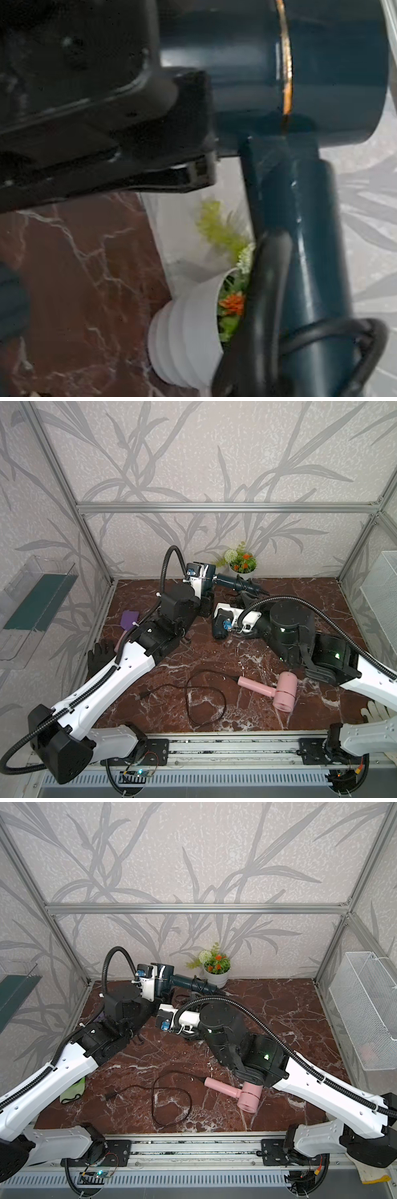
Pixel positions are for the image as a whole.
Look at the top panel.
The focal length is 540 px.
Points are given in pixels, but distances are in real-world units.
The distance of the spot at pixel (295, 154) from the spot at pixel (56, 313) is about 18.3 inches.
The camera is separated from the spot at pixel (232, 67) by 7.0 inches.
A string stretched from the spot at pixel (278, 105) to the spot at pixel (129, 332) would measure 20.6 inches.
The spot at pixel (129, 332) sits 26.3 inches from the camera.
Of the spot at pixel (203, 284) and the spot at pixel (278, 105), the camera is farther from the spot at pixel (203, 284).
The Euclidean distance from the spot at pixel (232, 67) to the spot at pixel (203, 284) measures 19.5 inches.
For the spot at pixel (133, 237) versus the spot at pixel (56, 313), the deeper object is the spot at pixel (133, 237).
